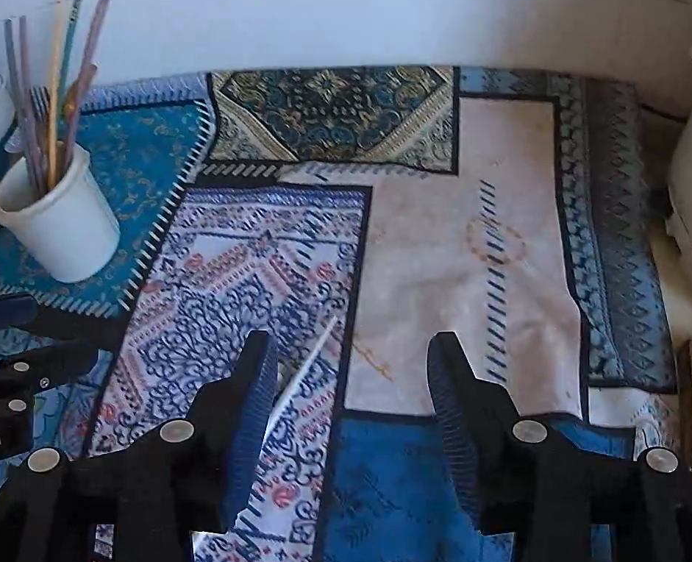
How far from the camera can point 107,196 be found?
40.7 cm

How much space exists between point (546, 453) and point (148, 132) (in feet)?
1.64

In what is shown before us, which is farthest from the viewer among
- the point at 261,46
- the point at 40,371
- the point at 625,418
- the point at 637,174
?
the point at 261,46

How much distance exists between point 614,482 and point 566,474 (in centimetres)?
1.2

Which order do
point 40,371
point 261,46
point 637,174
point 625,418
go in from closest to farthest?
point 40,371, point 625,418, point 637,174, point 261,46

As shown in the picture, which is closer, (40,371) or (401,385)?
(40,371)

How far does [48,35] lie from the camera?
1.235 feet

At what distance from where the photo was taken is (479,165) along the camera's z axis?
1.285 ft

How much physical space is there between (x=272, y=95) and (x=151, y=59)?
0.471ft

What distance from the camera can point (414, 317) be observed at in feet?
1.03

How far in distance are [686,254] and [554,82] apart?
7.78 inches

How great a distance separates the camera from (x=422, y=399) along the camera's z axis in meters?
0.28

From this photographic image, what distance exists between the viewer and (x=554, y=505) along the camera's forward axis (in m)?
0.06

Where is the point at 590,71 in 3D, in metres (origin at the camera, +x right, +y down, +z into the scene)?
(0.232, -0.191, 0.349)

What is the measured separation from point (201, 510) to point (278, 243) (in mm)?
299

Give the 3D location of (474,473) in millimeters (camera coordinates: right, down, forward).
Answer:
(23, 36, 76)

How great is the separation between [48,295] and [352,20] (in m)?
0.37

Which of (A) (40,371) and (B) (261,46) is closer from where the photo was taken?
(A) (40,371)

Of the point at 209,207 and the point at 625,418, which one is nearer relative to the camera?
the point at 625,418

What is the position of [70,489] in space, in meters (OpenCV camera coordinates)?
(-0.050, 0.040, 0.066)

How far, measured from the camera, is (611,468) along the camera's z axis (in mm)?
71

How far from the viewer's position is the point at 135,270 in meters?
0.35

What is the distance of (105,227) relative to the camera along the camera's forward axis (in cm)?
34.7
